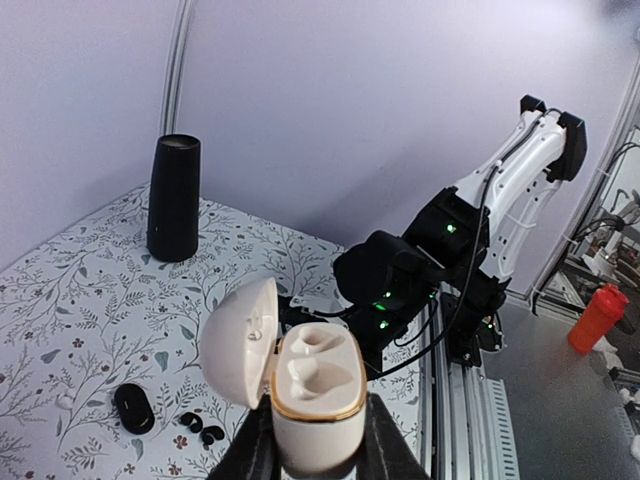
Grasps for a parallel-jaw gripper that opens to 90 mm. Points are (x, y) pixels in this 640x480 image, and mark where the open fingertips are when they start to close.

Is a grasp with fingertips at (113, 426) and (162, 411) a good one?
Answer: Yes

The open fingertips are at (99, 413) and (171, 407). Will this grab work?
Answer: Yes

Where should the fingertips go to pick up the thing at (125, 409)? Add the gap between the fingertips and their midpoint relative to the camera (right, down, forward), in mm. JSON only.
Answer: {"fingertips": [[111, 416], [158, 404]], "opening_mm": 61, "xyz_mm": [-210, 203, 320]}

